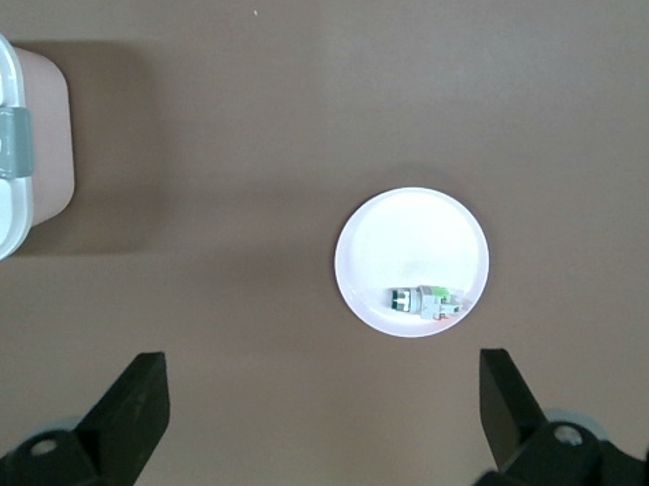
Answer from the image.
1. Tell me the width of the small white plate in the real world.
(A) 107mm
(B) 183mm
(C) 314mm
B
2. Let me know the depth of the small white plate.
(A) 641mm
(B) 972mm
A
